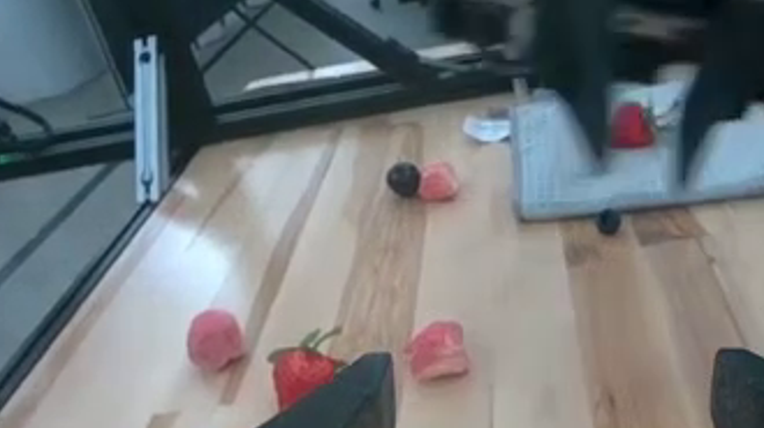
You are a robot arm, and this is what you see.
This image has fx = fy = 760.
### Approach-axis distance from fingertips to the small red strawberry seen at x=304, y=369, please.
215 millimetres

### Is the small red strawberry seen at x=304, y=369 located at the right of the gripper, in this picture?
no

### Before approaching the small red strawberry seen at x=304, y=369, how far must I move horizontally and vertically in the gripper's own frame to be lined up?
94 millimetres to the left; 122 millimetres down

